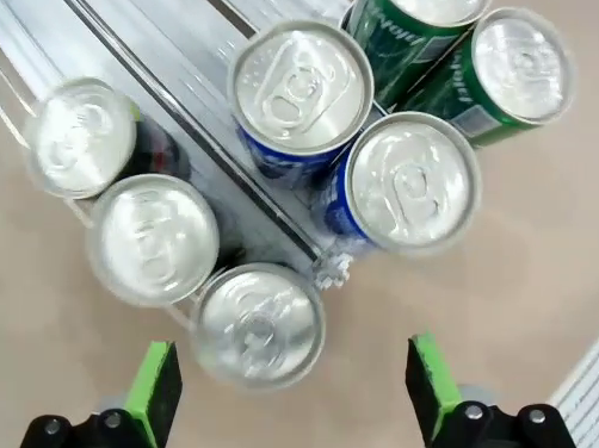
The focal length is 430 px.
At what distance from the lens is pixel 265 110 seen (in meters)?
0.146

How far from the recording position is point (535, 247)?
301 millimetres

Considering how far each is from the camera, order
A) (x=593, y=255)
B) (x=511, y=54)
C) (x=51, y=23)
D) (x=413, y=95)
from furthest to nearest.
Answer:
(x=593, y=255) > (x=51, y=23) > (x=413, y=95) > (x=511, y=54)

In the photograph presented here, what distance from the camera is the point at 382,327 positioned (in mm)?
294

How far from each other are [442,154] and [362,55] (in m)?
0.046

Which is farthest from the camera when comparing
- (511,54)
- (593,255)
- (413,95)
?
(593,255)

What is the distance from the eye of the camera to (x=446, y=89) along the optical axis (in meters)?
0.178

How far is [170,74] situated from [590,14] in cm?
37.7

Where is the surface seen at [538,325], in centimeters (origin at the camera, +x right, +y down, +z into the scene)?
(19.2, 8.3, 30.2)

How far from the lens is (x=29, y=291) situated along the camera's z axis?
27.7 centimetres

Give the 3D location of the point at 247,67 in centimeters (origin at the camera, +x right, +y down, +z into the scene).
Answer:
(-1.9, -5.6, 14.7)

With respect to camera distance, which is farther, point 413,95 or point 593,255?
point 593,255

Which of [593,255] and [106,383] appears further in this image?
[593,255]

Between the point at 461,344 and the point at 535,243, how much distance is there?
9.8 centimetres

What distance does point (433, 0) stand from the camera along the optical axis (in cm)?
14.8

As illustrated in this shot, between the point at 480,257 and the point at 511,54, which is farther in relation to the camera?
the point at 480,257

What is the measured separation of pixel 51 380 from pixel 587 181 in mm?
461

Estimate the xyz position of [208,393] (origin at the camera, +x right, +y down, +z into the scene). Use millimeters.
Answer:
(-65, 122, 287)

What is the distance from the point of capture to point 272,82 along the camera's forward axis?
0.147 meters

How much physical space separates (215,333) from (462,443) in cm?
10.4

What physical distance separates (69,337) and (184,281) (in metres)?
0.182

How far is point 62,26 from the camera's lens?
0.271 meters

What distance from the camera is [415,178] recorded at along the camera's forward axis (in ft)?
0.488
